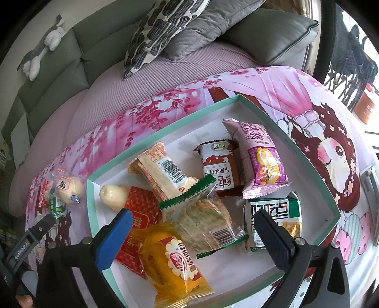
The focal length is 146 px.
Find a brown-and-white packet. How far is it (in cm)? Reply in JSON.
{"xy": [219, 166], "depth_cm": 16.2}
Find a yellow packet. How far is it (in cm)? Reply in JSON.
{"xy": [176, 258], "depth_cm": 11.2}
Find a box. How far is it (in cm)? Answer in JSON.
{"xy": [303, 165], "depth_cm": 14.6}
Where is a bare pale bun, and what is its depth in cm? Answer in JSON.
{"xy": [114, 195], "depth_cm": 17.2}
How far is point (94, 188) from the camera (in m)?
0.208
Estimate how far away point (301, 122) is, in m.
0.190
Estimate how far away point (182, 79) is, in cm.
31.2
